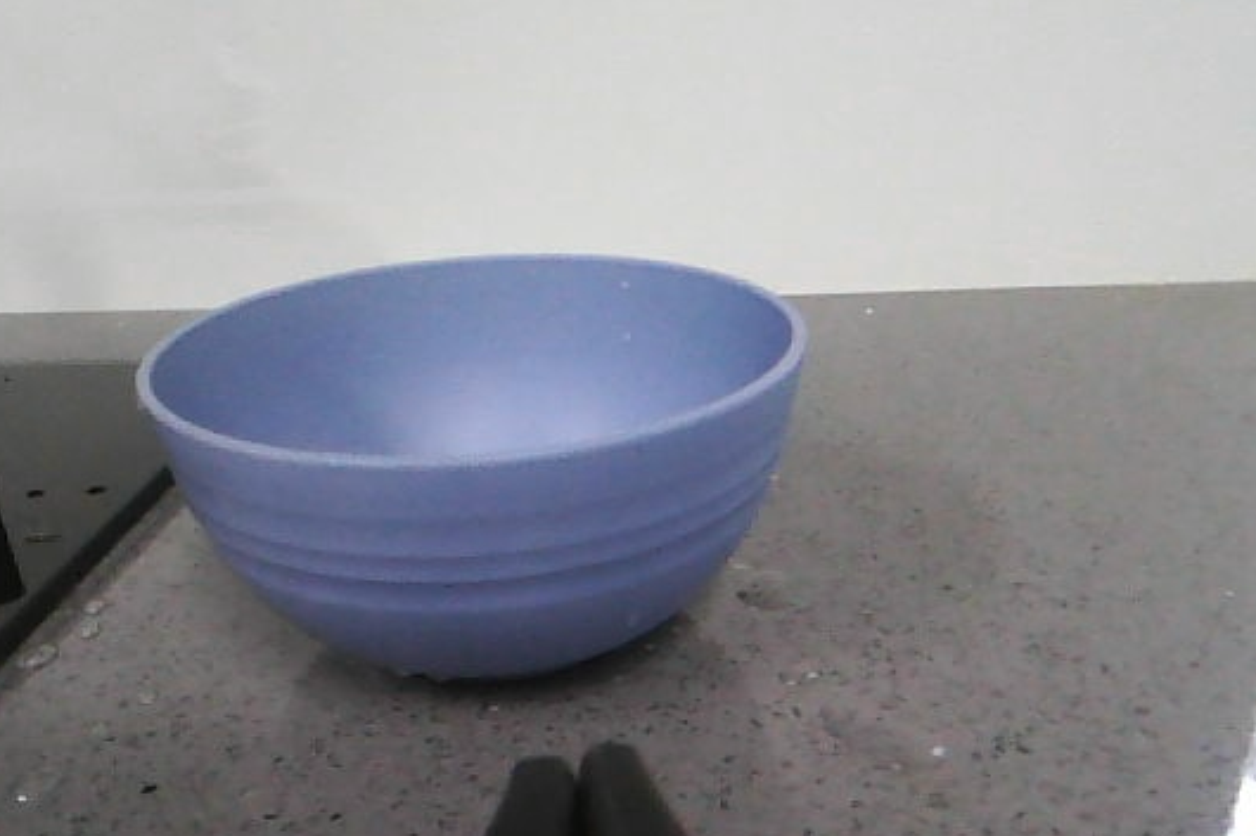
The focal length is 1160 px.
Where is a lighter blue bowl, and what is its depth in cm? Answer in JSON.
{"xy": [475, 465], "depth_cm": 20.3}
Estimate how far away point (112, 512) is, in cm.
35.7
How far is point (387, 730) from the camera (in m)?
0.260
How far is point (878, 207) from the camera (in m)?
0.546
